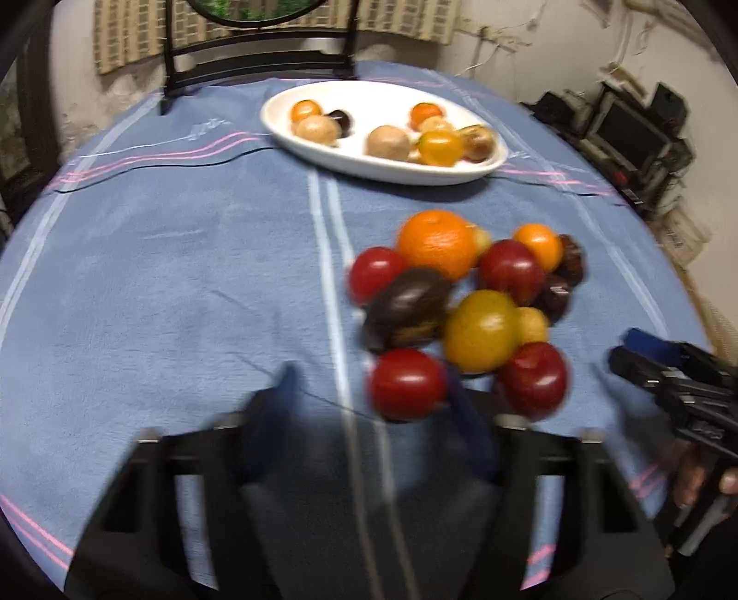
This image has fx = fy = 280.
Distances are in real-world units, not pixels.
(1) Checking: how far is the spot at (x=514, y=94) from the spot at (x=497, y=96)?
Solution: 82.5 cm
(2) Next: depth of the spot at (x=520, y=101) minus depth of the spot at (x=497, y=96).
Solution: 53.6 cm
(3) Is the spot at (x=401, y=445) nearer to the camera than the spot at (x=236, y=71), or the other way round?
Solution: the spot at (x=401, y=445)
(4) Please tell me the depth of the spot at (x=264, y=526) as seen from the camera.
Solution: 7.9 cm
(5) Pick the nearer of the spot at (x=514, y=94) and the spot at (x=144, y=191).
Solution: the spot at (x=144, y=191)
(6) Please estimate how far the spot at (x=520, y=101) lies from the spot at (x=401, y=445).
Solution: 159.9 cm
